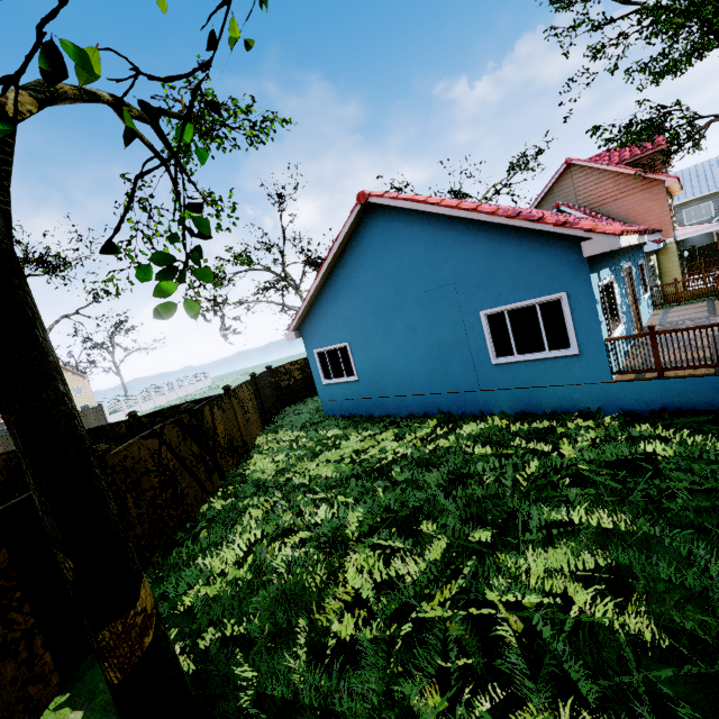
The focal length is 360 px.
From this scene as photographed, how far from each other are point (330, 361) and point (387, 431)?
12.8 ft

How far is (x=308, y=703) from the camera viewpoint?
3434mm

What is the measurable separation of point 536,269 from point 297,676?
8.31 meters

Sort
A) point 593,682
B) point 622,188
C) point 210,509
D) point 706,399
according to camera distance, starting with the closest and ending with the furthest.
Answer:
point 593,682
point 706,399
point 210,509
point 622,188

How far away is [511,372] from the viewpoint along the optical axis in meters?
9.09

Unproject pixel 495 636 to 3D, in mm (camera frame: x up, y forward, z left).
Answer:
(-2836, 3682, -1398)

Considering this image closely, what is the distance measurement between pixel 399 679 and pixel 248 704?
1566 mm

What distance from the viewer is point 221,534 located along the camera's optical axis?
23.0 ft

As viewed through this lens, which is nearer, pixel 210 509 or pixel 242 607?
pixel 242 607

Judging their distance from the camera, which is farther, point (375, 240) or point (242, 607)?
point (375, 240)

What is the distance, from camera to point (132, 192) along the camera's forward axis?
5.47 ft

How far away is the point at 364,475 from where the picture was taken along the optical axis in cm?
803

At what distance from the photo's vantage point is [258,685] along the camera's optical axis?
12.2 ft

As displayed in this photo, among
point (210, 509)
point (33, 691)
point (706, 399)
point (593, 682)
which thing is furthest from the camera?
point (210, 509)

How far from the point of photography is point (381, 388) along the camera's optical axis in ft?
40.2

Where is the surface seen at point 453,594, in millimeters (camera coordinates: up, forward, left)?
(-2816, 4301, -1122)

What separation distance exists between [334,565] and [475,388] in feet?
20.6

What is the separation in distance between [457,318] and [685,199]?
3776 centimetres

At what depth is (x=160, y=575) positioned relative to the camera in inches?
253

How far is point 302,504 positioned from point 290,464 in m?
2.45

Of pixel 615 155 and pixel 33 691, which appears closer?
pixel 33 691

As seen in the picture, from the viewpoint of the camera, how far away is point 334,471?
28.4 feet

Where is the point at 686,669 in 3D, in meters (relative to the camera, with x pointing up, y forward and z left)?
(-2.44, 2.83, -2.58)
